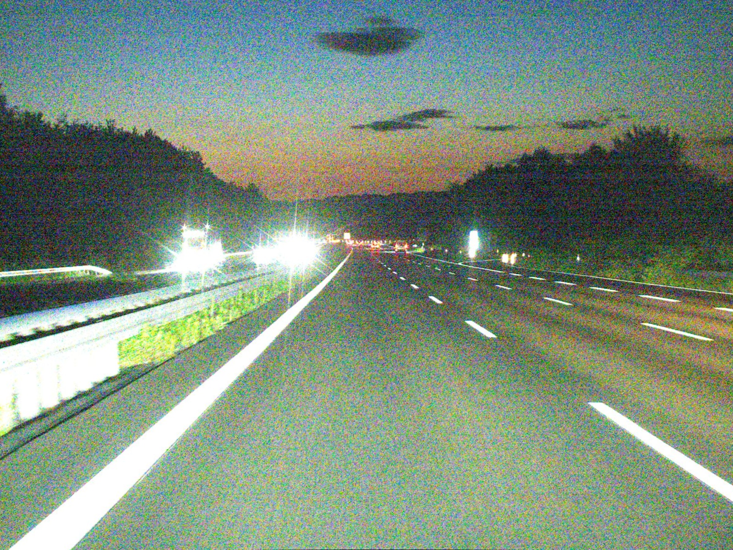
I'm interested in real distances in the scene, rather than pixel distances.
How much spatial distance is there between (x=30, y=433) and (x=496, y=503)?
5042mm

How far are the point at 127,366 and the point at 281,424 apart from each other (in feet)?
21.6

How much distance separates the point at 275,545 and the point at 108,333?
9891mm

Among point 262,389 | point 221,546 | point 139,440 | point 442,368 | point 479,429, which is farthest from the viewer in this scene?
point 442,368

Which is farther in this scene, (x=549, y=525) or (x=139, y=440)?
(x=139, y=440)

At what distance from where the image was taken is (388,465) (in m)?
11.1

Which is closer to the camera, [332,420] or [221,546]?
[221,546]

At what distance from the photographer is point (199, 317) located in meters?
27.1

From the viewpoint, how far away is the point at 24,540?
8.10 meters

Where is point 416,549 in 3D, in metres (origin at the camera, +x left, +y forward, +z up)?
(-0.26, 8.15, -1.41)

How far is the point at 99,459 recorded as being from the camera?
11.4m

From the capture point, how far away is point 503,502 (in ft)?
31.5

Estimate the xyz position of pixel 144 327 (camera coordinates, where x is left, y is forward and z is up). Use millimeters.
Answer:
(2943, 20867, -690)

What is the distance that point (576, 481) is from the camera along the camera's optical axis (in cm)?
1054

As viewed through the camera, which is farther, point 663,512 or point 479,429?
point 479,429

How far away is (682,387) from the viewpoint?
1765cm

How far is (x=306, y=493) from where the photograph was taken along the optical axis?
994 cm

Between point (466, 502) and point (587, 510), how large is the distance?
2.46 ft

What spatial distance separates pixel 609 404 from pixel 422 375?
356cm

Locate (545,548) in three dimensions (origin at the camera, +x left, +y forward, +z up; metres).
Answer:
(-0.93, 8.14, -1.41)

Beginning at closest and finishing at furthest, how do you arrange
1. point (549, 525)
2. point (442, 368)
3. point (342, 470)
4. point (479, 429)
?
point (549, 525), point (342, 470), point (479, 429), point (442, 368)

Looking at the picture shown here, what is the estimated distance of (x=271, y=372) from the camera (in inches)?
761

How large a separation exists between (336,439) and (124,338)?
688 centimetres
